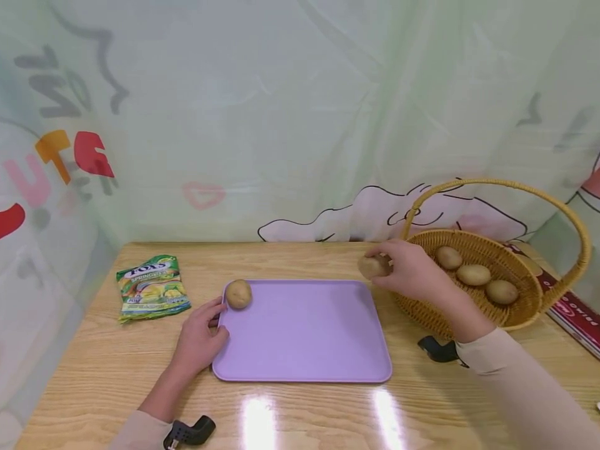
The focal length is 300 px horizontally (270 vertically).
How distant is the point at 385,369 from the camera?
0.514 meters

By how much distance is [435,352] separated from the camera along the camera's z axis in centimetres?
45.1

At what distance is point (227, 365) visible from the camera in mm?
502

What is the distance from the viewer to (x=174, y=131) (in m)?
0.452

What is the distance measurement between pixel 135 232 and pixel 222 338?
13.43 inches

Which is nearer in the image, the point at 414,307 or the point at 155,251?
the point at 414,307

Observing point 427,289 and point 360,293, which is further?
point 360,293

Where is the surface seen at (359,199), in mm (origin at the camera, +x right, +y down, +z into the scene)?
(132, -63, 690)

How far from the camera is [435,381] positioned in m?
0.515

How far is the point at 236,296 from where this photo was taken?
1.867ft

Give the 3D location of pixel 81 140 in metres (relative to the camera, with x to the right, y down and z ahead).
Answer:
(-0.385, -0.165, 0.490)

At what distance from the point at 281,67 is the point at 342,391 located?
21.43 inches

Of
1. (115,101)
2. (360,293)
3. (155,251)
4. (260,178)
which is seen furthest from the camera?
(155,251)

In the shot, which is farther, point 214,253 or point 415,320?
point 214,253

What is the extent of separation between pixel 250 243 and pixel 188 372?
14.17 inches

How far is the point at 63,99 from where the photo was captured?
0.436 m

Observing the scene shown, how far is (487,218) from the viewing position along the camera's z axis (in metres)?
0.703

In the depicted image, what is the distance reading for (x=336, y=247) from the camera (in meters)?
0.735

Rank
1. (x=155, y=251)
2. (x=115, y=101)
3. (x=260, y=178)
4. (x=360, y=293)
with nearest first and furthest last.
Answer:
(x=115, y=101) → (x=260, y=178) → (x=360, y=293) → (x=155, y=251)

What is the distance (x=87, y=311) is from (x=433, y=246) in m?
0.747

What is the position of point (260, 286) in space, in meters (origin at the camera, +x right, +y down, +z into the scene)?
(-0.084, 0.144, 0.623)

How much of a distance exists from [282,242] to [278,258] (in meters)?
0.066

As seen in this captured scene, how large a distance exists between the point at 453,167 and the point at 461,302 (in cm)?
28.7
